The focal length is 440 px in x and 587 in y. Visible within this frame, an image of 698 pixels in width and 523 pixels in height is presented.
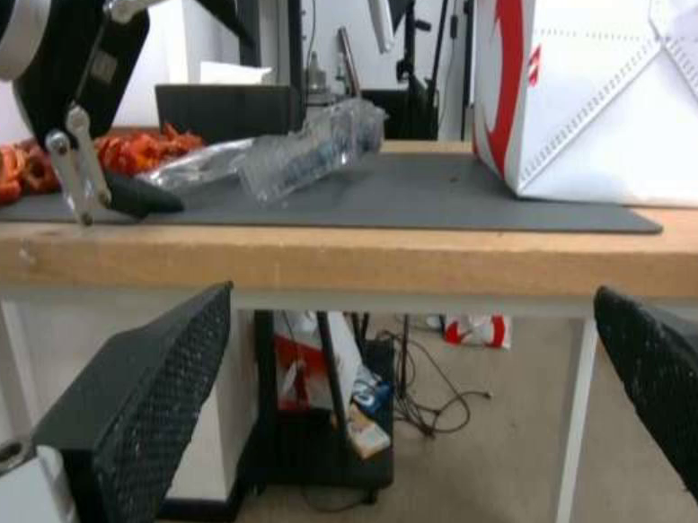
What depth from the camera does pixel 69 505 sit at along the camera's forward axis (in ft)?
0.218

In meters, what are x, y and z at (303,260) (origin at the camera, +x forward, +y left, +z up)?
(0.261, 0.027, 0.000)

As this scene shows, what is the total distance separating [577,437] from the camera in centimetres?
88.2

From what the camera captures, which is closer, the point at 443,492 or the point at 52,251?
the point at 52,251

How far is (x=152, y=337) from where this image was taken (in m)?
0.092

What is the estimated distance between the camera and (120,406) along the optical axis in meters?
0.075

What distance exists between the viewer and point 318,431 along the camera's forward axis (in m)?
1.285

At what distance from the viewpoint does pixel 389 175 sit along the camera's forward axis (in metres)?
0.459

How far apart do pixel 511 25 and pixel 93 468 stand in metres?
0.387

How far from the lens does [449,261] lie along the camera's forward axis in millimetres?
251

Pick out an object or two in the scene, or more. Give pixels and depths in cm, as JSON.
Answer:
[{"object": "red-and-white takeout bag", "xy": [644, 76], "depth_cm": 31.8}]

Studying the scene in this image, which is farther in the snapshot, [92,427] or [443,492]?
[443,492]

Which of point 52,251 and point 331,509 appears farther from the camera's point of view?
point 331,509

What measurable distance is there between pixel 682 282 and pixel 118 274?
1.105ft

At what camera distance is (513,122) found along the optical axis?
358mm

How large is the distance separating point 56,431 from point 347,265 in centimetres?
19.4

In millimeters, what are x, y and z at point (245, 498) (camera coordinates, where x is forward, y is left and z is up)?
(1199, 282, -490)
